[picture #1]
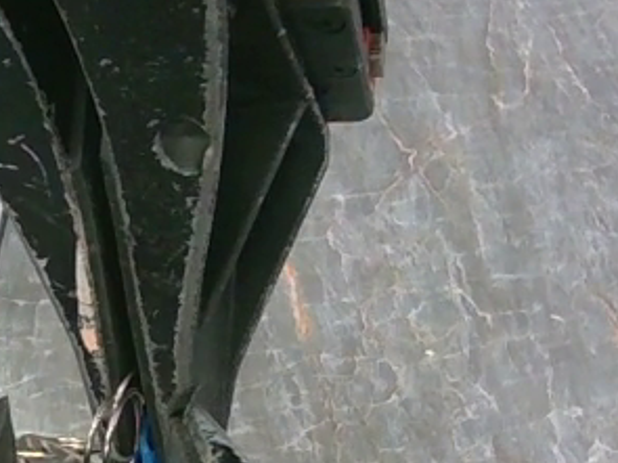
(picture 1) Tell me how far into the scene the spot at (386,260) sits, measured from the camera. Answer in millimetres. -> 508 millimeters
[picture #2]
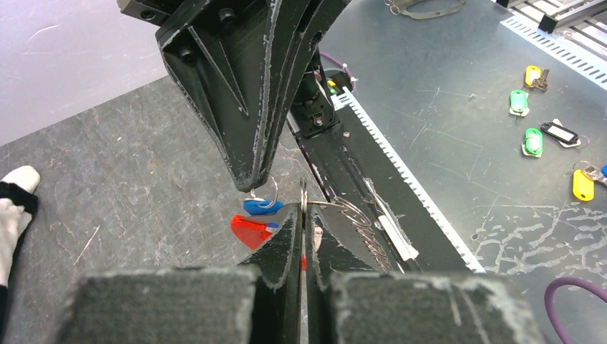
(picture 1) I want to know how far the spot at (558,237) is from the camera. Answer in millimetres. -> 535 millimeters
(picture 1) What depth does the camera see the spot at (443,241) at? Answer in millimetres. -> 521 millimeters
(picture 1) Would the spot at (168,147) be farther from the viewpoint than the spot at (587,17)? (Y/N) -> N
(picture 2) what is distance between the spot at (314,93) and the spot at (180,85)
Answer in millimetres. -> 441 millimeters
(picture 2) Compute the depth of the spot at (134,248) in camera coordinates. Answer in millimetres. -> 488 millimeters
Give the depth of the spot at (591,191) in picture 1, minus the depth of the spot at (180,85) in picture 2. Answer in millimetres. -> 408 millimeters
